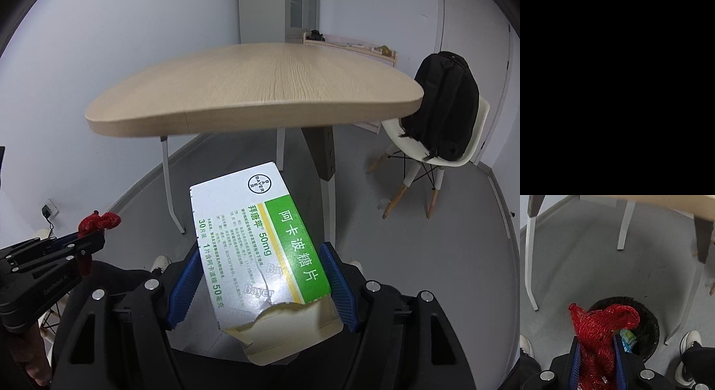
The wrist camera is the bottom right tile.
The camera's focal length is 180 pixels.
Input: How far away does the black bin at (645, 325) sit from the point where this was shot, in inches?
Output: Around 25.1 in
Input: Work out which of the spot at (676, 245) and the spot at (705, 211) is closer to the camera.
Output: The spot at (705, 211)
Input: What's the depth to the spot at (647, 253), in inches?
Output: Around 47.1 in
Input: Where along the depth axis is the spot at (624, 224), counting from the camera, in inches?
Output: Around 39.1 in
